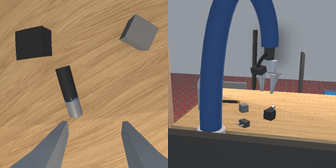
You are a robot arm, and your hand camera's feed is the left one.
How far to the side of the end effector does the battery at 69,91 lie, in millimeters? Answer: About 31 millimeters to the left, I think.
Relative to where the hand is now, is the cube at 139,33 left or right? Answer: The answer is right.
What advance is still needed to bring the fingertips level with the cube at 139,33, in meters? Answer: 0.045 meters ahead.
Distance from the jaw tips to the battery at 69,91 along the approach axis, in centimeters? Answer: Roughly 5.4 centimeters ahead of the tips.
